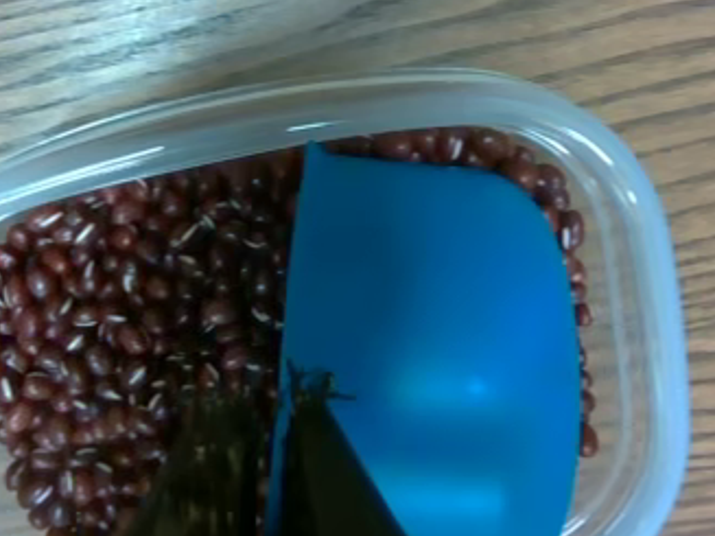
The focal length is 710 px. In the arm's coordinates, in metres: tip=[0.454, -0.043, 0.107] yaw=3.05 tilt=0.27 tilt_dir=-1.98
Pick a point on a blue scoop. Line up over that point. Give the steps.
Blue scoop: at (429, 309)
Going straight down, the gripper lands at: (257, 284)
Gap right in the picture: about 0.027 m
Gap up in the picture: about 0.008 m, ignoring height (the point only appears below the landing spot because of the viewpoint)
Picture right, in the arm's axes = (cos(yaw), sin(yaw)) = (cos(3.05), sin(3.05)) = (-0.996, 0.091)
Picture up, in the arm's axes = (-sin(yaw), cos(yaw)) = (-0.091, -0.996)
Move = gap right * picture right + gap up * picture up = 0.027 * (-0.996, 0.091) + 0.008 * (-0.091, -0.996) = (-0.028, -0.006) m
New position = tip + move = (0.454, -0.043) + (-0.028, -0.006) = (0.426, -0.049) m
Length of the move = sqrt((-0.028)^2 + (-0.006)^2) = 0.029 m
Already lined up (within 0.02 m)? 0.029 >= 0.02, so no
